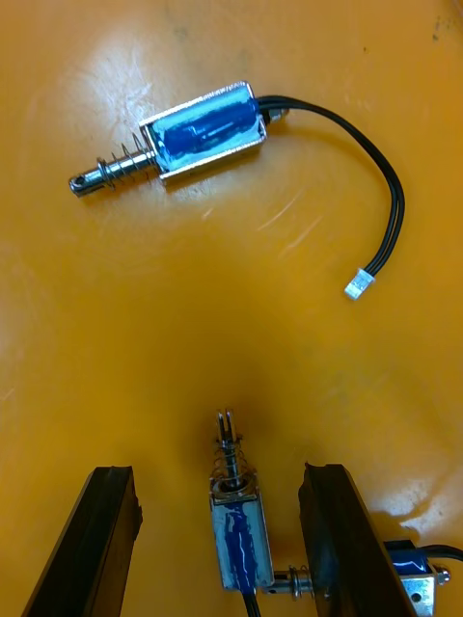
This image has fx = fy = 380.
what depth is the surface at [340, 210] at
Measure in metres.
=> approximately 0.112 metres
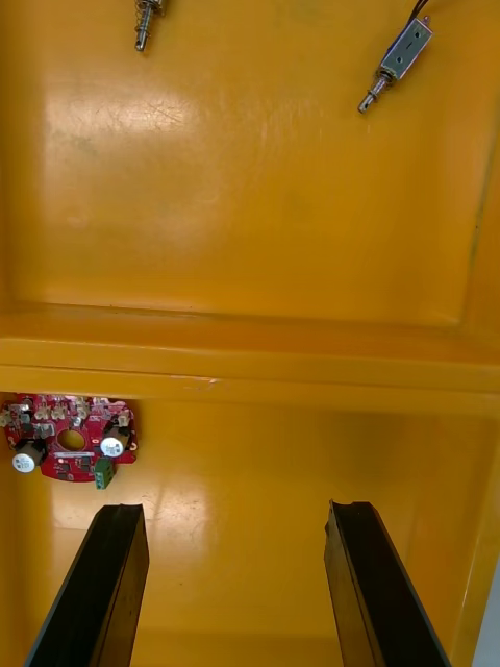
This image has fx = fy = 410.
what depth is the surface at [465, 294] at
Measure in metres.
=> approximately 0.268 metres
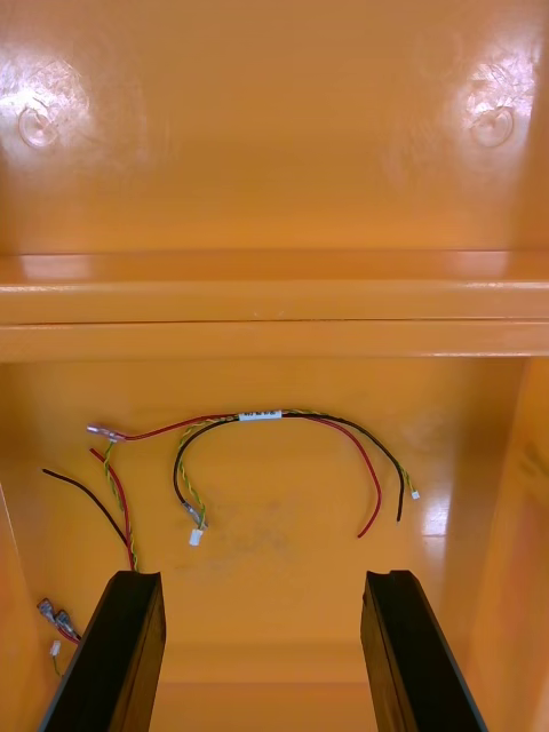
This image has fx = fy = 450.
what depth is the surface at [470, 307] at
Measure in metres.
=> approximately 0.169 metres
